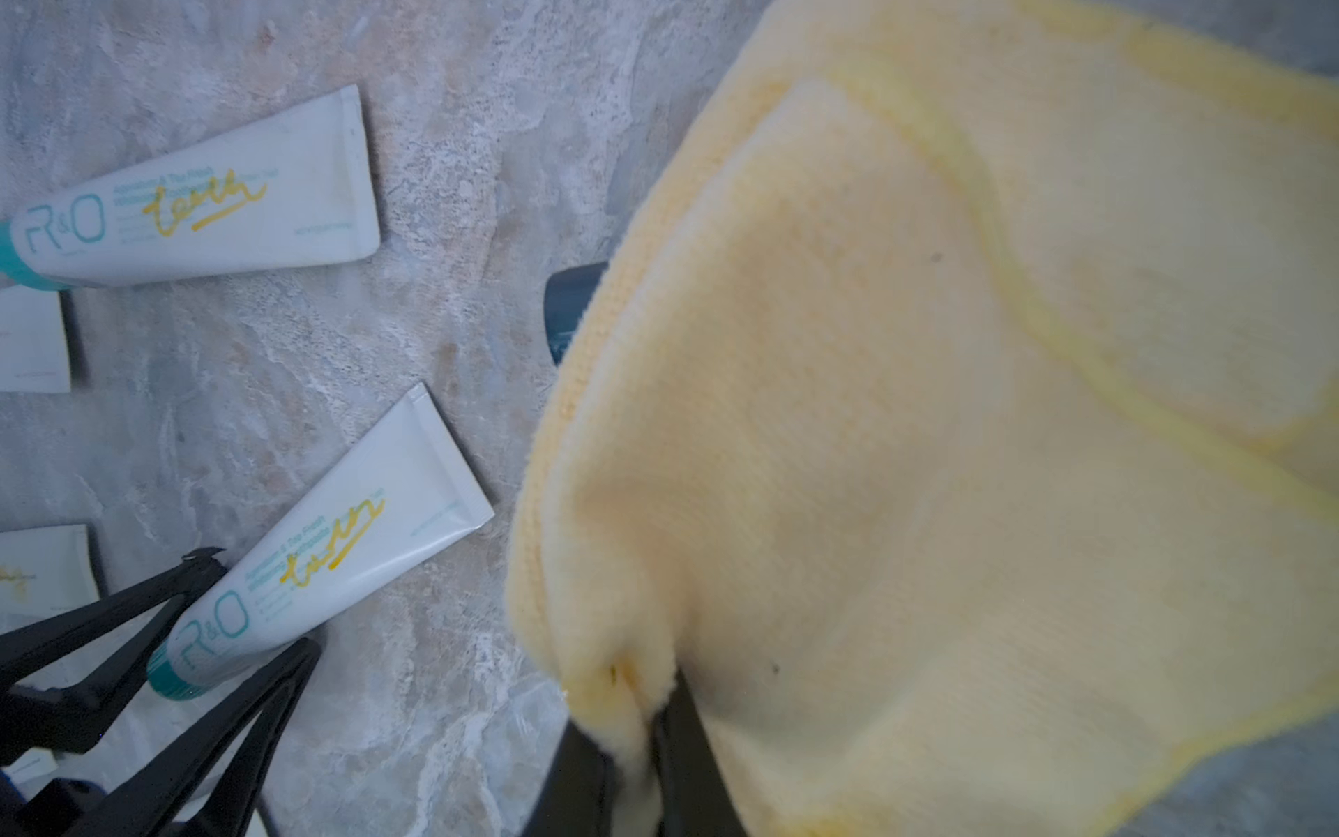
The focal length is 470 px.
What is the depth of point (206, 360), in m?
0.196
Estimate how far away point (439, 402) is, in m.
0.165
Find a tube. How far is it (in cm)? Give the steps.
Pixel: (397, 501)
Edge pixels: (215, 684), (456, 447)
Size in the image = √((456 - 215)² + (684 - 447)²) = 338 px
Physical size ≈ 13.0 cm
Depth = focal length · physical size / size in the image = 470 · 13.0 / 338 = 18.1 cm
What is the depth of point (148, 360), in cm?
20.6
